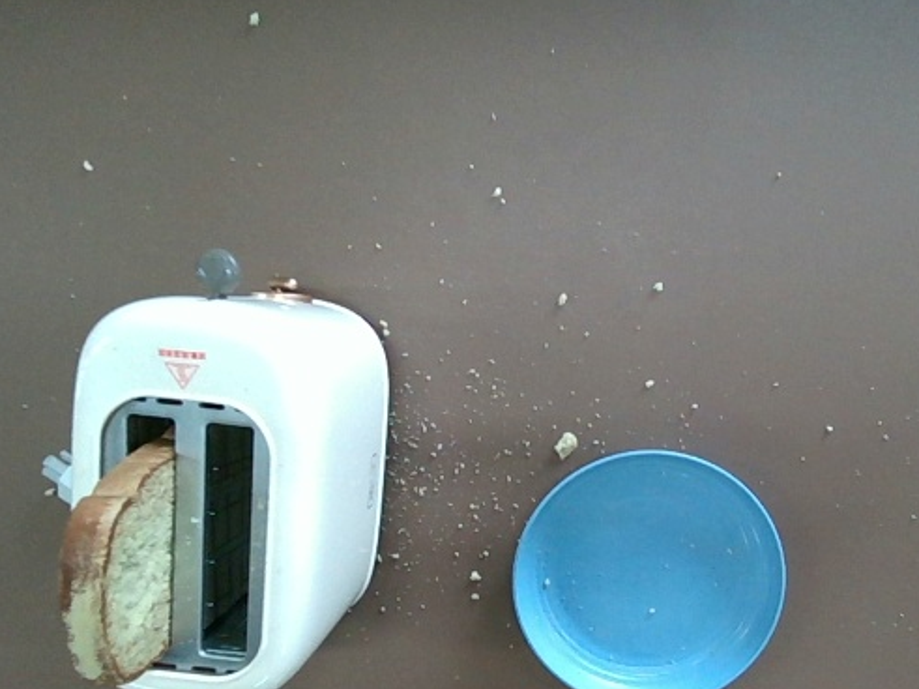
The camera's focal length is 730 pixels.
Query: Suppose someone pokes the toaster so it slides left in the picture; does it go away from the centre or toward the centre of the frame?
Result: away from the centre
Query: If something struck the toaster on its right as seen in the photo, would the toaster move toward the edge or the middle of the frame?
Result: the edge
